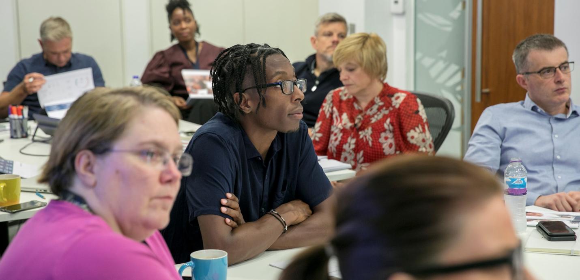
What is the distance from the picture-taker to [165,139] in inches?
42.0

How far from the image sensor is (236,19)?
615 centimetres

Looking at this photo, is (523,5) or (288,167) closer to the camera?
(288,167)

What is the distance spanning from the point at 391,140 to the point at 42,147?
6.21 feet

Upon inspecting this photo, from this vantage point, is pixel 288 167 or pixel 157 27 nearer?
pixel 288 167

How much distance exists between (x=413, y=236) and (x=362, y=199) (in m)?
0.07

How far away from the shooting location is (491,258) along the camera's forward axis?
23.2 inches

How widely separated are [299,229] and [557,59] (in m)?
1.54

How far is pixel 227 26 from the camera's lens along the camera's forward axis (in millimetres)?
6133

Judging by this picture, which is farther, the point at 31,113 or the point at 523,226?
the point at 31,113

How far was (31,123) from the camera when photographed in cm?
408

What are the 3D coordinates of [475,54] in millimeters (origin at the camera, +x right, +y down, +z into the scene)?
(1471, -675, 4691)

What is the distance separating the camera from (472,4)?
4.68 meters

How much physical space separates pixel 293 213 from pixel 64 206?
0.92 m

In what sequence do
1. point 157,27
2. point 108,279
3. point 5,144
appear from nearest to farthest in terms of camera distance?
point 108,279, point 5,144, point 157,27

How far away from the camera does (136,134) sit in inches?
40.8

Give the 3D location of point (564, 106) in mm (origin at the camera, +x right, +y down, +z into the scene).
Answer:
(1241, -153, 2684)

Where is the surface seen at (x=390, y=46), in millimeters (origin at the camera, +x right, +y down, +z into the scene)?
(921, -858, 5418)

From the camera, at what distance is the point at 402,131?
2.99m

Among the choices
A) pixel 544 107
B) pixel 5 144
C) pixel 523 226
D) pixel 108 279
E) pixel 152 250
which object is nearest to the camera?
pixel 108 279

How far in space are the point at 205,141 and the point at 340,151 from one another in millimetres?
1459

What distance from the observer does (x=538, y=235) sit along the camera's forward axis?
1763 millimetres

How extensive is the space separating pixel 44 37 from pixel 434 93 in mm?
3199
